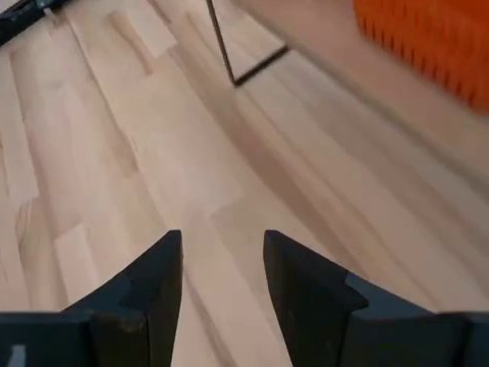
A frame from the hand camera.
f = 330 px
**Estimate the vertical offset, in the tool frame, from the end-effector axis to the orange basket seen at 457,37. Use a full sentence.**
In the tool frame, the up-or-down offset from the tool line to the orange basket seen at 457,37 is 6.7 centimeters up.

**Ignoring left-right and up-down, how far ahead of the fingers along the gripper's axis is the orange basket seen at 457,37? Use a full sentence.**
Measured along the approach axis, the fingertips are short of the orange basket seen at 457,37 by 7.1 centimeters.

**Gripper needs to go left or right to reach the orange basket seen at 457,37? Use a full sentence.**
To center on the orange basket seen at 457,37, the arm must translate right.

